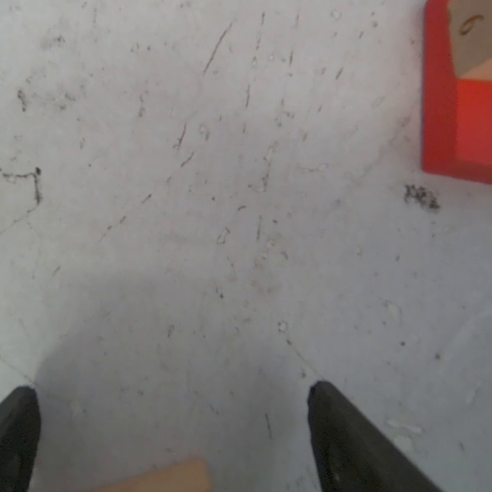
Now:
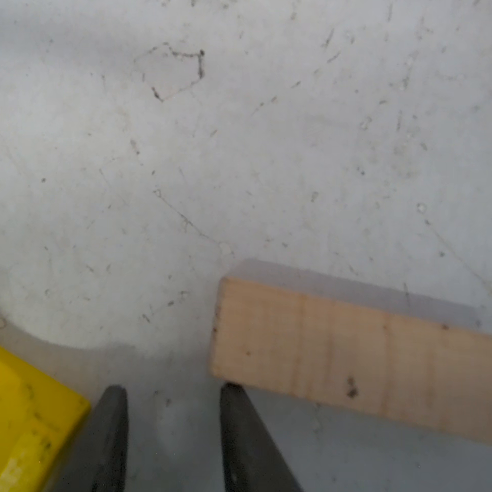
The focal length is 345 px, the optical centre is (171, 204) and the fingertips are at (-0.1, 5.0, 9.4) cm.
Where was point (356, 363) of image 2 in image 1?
out of view
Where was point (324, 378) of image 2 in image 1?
out of view
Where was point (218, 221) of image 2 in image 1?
[67, 376]
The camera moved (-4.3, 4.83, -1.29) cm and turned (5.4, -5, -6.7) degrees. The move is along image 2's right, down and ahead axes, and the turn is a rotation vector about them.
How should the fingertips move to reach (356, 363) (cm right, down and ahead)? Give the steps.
In image 1: out of view, so can't triangulate
Depth by eye ≈ 8.8 cm
Right of the camera ≈ 4.7 cm
Down from the camera ≈ 3.8 cm
From the fingertips = (right, down, depth) − fingertips = (4.7, 3.8, 8.8) − (-0.1, 5.0, 9.4) = (4.8, -1.2, -0.6) cm
If I closed now, would that point be between the fingertips? maybe
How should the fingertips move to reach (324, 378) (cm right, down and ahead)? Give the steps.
In image 1: out of view, so can't triangulate
Depth by eye ≈ 8.7 cm
Right of the camera ≈ 3.9 cm
Down from the camera ≈ 4.1 cm
From the fingertips = (right, down, depth) − fingertips = (3.9, 4.1, 8.7) − (-0.1, 5.0, 9.4) = (4.0, -0.9, -0.7) cm
If I closed now, would that point be between the fingertips? maybe
